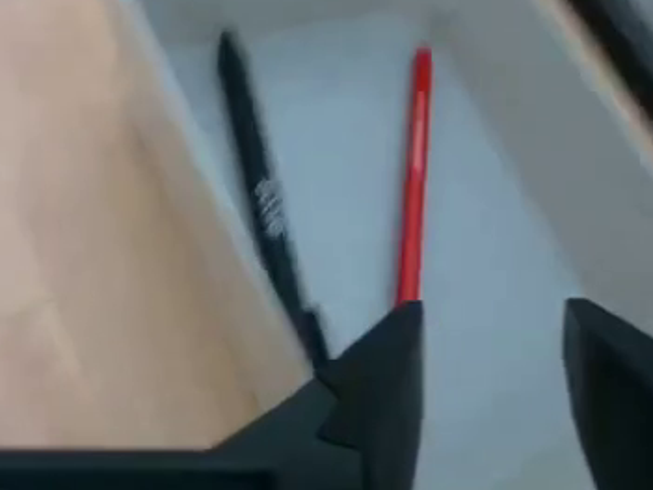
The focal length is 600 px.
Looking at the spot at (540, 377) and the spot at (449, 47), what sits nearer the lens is the spot at (540, 377).
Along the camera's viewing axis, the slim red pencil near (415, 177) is 212 mm out.
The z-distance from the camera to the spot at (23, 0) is 214 mm.
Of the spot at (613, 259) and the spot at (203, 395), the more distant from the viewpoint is the spot at (613, 259).
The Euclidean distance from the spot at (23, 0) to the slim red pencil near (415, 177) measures 141 mm.
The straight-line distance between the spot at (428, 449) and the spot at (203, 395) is 68 mm.
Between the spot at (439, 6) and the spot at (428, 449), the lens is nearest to the spot at (428, 449).
